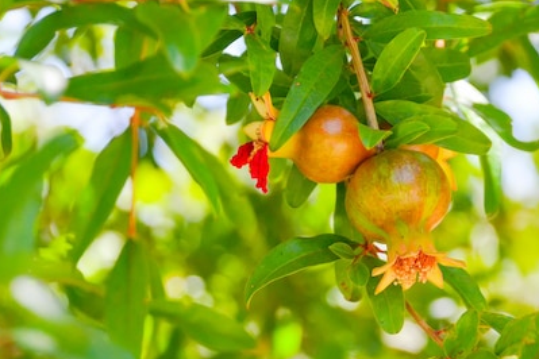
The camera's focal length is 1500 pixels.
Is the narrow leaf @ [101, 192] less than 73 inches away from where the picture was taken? yes
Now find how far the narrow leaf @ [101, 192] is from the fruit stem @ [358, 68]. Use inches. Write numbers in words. six inches
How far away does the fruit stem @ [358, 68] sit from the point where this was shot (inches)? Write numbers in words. twenty-eight inches
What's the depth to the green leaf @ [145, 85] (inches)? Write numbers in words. twenty-five inches
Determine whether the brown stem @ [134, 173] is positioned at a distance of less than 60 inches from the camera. yes
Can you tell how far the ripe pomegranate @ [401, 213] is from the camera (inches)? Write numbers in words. twenty-seven inches
